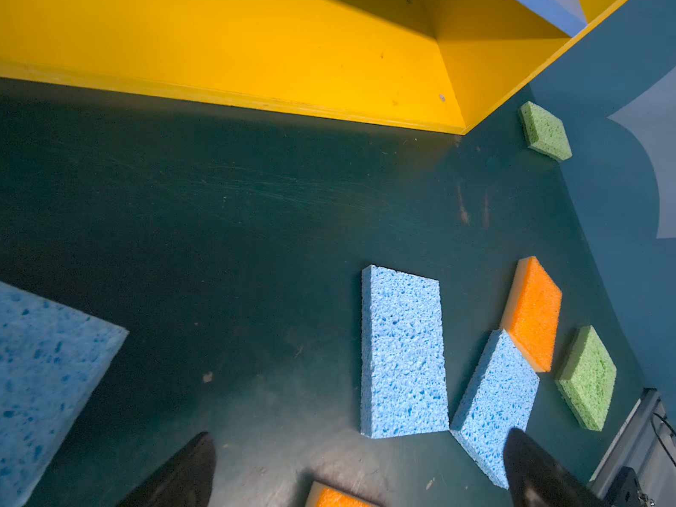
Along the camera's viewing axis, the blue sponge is 4.8 in out.
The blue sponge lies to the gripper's left.
